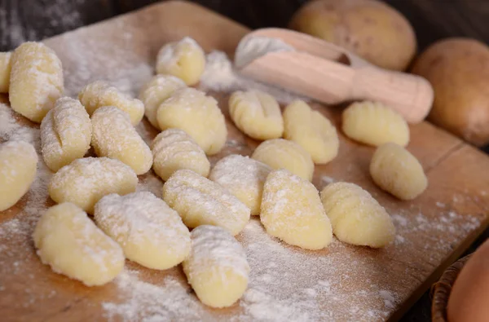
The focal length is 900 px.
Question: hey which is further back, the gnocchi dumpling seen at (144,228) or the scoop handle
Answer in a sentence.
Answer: The scoop handle is further away.

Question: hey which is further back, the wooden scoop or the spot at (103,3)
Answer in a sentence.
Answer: The spot at (103,3) is further away.

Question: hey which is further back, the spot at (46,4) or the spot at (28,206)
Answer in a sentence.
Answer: The spot at (46,4) is further away.

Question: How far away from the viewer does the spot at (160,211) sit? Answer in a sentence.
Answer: It's 292 mm away.

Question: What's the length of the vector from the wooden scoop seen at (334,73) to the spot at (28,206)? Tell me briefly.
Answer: Just about 152 mm.

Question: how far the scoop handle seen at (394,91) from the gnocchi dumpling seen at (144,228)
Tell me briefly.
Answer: About 153 mm.

